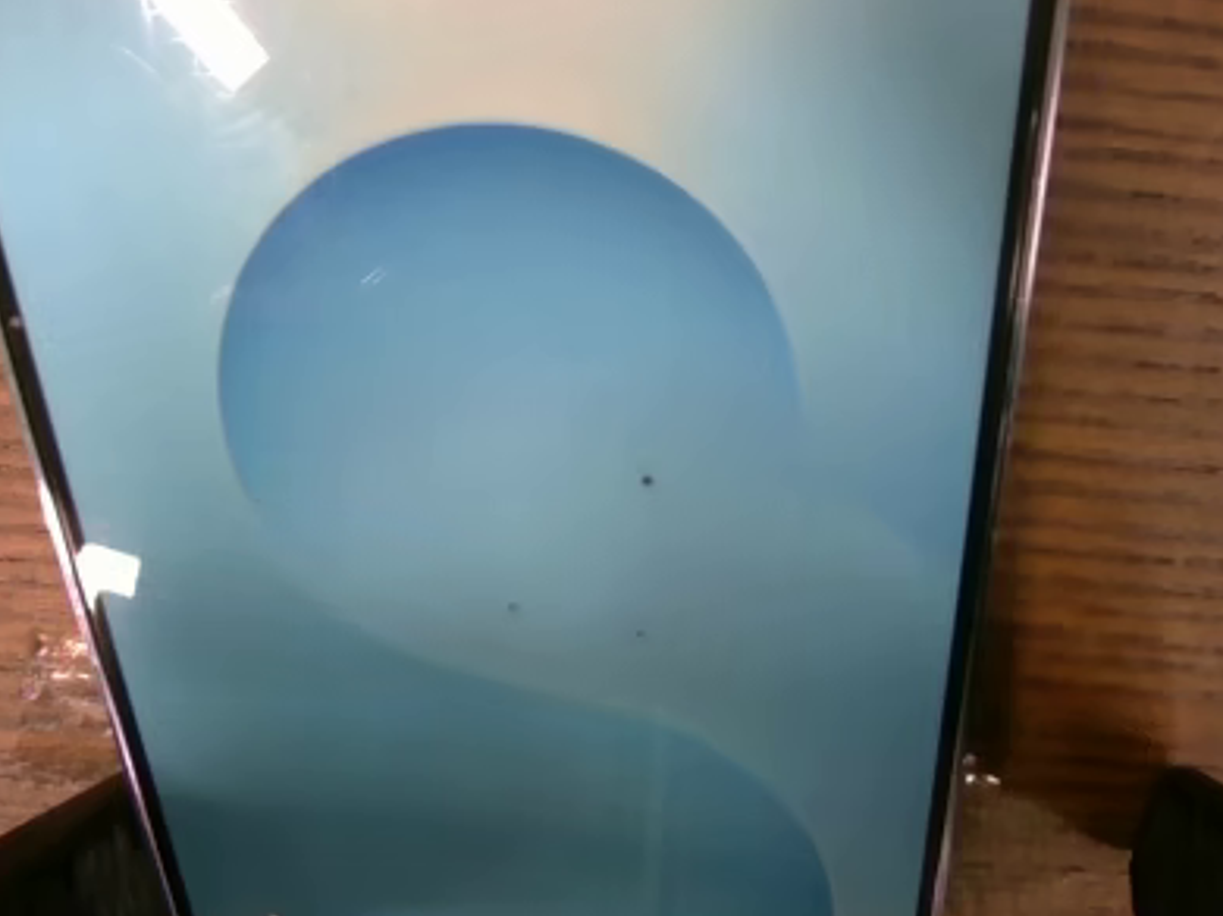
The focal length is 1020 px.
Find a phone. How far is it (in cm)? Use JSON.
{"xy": [497, 199], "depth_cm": 7.2}
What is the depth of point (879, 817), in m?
0.10
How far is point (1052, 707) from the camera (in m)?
0.10
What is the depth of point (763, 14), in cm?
6.8
